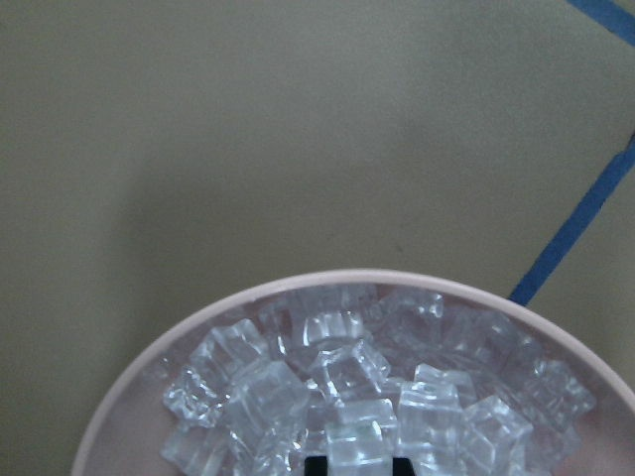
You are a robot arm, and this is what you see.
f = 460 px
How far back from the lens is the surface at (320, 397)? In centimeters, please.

18.4 centimeters

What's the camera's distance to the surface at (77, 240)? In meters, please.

0.240 meters

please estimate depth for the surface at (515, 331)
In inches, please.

6.2 inches

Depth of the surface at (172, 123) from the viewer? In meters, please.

0.227 meters

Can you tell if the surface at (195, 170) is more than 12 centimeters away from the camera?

yep

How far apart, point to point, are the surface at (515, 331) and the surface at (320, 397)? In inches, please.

3.1 inches

